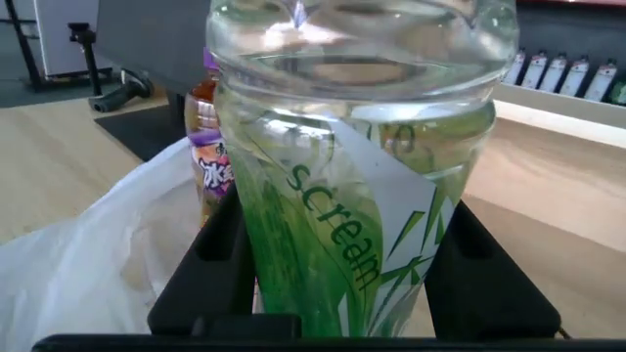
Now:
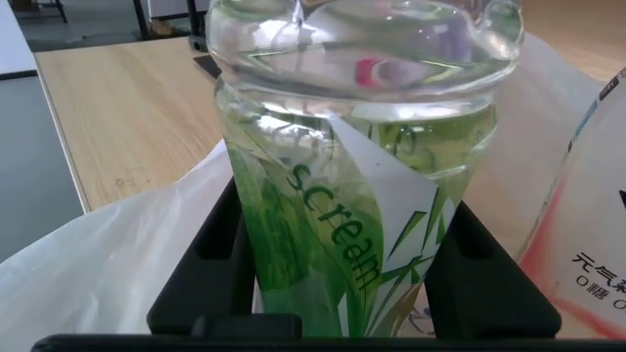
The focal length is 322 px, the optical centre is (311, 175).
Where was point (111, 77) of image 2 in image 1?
[9, 140]
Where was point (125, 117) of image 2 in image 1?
[28, 176]
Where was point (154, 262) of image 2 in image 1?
[62, 271]
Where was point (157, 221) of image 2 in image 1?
[65, 244]
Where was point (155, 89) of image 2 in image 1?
[56, 149]
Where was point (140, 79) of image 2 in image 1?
[40, 141]
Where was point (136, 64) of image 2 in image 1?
[35, 126]
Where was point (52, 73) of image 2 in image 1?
out of view
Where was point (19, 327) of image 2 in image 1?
out of view
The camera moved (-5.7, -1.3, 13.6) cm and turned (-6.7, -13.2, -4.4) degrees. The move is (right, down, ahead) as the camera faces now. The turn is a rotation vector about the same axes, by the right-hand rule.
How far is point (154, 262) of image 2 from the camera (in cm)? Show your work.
Match in image 1: (62, 271)
Lens distortion: small
Corrected for the turn = (62, 271) rotated by (6.7, 13.2, 4.4) degrees = (164, 208)
Shift in y = 208 - 262 = -54 px
Pixels from centre = 208 - 175 = 33 px
Depth = (focal length * move down - pixels from centre * move ahead) / shift = (322 * (-1.3) - 33 * 13.6) / (-54) = (-418.6 - 448.8) / (-54) = -867.4 / (-54) = 16.1 cm
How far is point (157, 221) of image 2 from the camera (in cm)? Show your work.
Match in image 1: (65, 244)
Lens distortion: small
Corrected for the turn = (65, 244) rotated by (6.7, 13.2, 4.4) degrees = (166, 185)
Shift in y = 185 - 221 = -36 px
Pixels from centre = 185 - 175 = 10 px
Depth = (focal length * move down - pixels from centre * move ahead) / shift = (322 * (-1.3) - 10 * 13.6) / (-36) = (-418.6 - 136) / (-36) = -554.6 / (-36) = 15.4 cm
